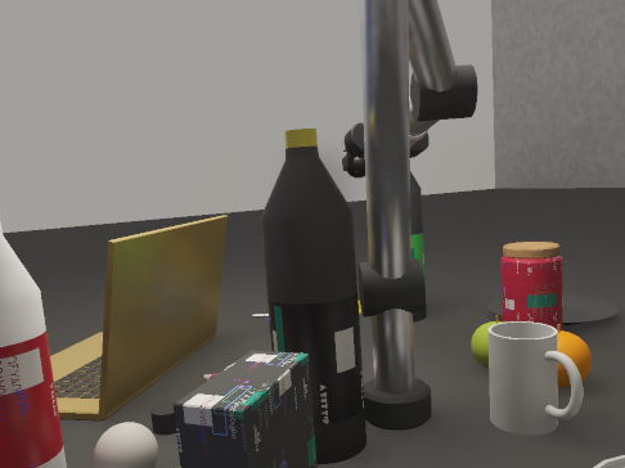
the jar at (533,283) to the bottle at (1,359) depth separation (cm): 33.8
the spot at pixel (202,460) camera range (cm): 26.8
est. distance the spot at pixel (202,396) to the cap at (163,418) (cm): 35.4
